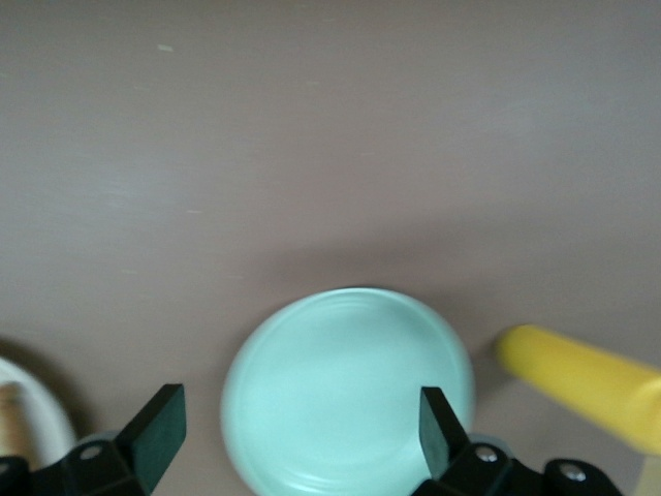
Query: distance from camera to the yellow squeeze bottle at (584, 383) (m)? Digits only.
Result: 0.266
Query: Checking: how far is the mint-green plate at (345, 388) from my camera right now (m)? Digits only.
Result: 0.346
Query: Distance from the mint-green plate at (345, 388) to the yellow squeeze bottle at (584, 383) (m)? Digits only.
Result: 0.180
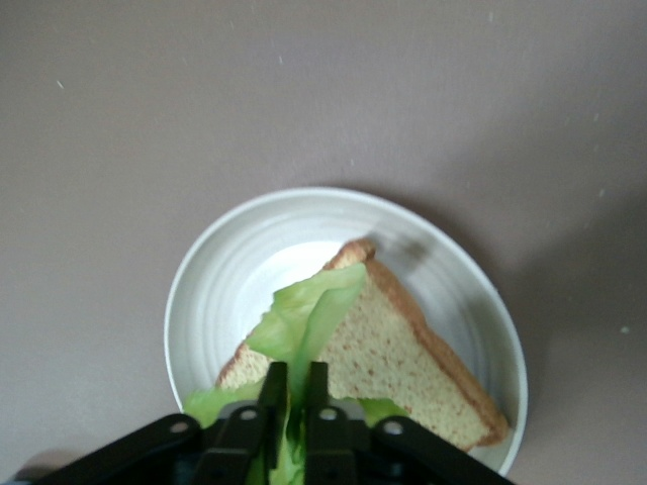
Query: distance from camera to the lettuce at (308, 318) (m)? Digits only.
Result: 0.159
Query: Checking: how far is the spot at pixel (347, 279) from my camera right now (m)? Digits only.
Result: 0.165
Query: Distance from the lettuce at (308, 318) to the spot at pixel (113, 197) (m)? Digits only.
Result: 0.187
